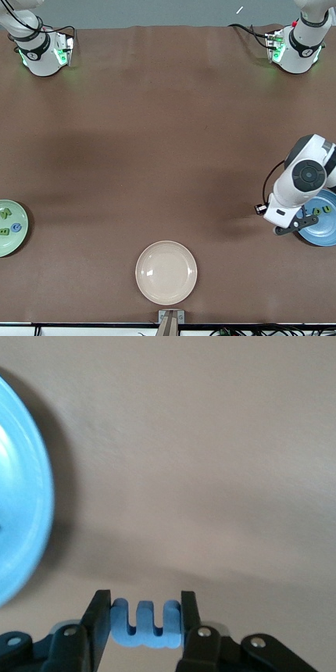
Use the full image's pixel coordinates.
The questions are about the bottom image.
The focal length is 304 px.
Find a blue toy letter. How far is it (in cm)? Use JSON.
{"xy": [145, 624], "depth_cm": 14.6}
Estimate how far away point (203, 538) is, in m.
0.221
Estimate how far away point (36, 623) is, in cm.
23.8
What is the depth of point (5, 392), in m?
0.194
